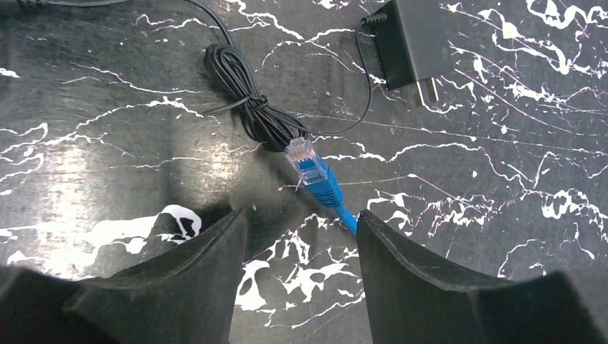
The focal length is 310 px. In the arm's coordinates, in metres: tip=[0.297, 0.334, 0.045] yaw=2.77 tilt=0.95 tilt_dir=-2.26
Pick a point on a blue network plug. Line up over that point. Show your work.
Blue network plug: at (315, 173)
Going straight down, the gripper lands at: (271, 207)
Gap right in the picture ~ 0.009 m
Gap up in the picture ~ 0.018 m
Picture right, in the arm's axes = (cos(yaw), sin(yaw)) = (cos(2.77), sin(2.77)) = (-0.932, 0.363)
Picture up, in the arm's axes = (-sin(yaw), cos(yaw)) = (-0.363, -0.932)
Move = gap right * picture right + gap up * picture up = 0.009 * (-0.932, 0.363) + 0.018 * (-0.363, -0.932) = (-0.015, -0.014) m
New position = tip + move = (0.297, 0.334) + (-0.015, -0.014) = (0.282, 0.320) m
Distance to move = sqrt((-0.015)**2 + (-0.014)**2) = 0.021 m
Lined up already (within 0.02 m)? 0.021 >= 0.02, so no
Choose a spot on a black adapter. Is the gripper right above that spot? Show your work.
Black adapter: at (410, 32)
Going straight down, the gripper lands at: (271, 207)
Gap right in the picture ~ 0.074 m
Gap up in the picture ~ 0.101 m
Picture right, in the arm's axes = (cos(yaw), sin(yaw)) = (cos(2.77), sin(2.77)) = (-0.932, 0.363)
Picture up, in the arm's axes = (-sin(yaw), cos(yaw)) = (-0.363, -0.932)
Move = gap right * picture right + gap up * picture up = 0.074 * (-0.932, 0.363) + 0.101 * (-0.363, -0.932) = (-0.106, -0.067) m
New position = tip + move = (0.297, 0.334) + (-0.106, -0.067) = (0.191, 0.267) m
Distance to move = sqrt((-0.106)**2 + (-0.067)**2) = 0.125 m
Lined up (within 0.02 m)? 0.125 >= 0.02, so no
